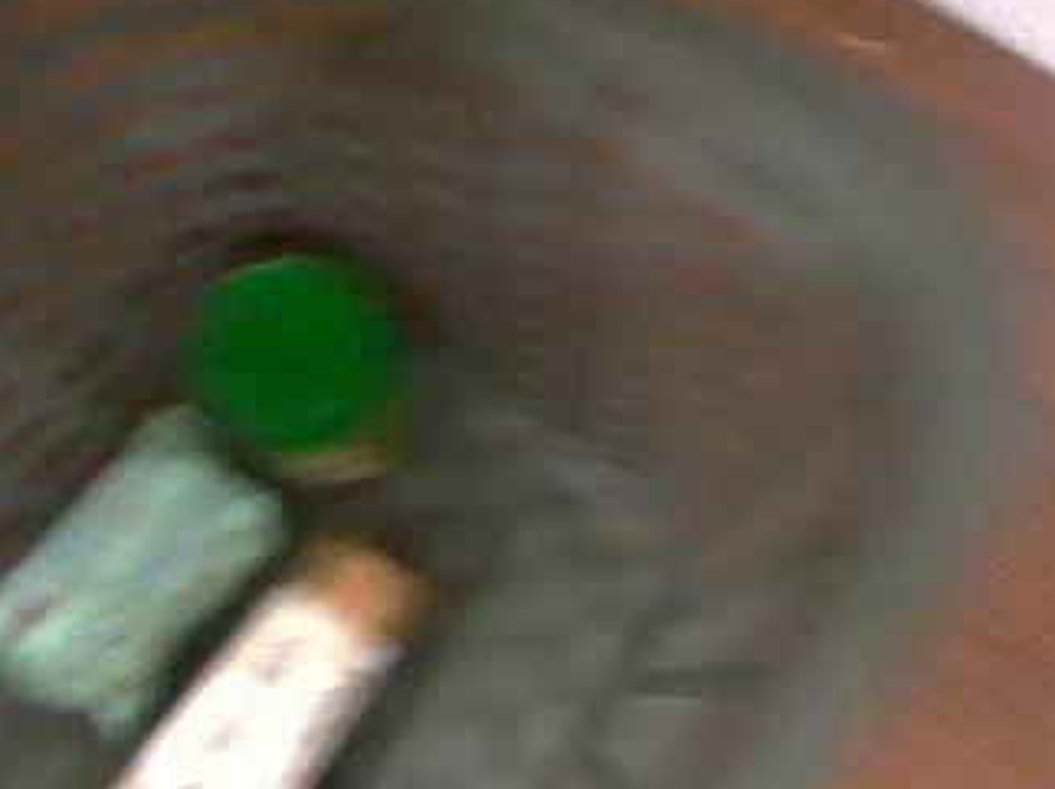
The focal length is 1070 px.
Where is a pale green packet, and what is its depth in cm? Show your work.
Pixel: (76, 630)
Opposite edges: (56, 522), (182, 637)
Size in the image = √((182 - 56)² + (637 - 522)²) = 171 px
True size ≈ 6.6 cm
Depth = focal length × true size / size in the image = 1070 × 6.6 / 171 = 41.3 cm
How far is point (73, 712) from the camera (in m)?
0.430
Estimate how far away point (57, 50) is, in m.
0.303
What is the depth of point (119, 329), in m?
0.394
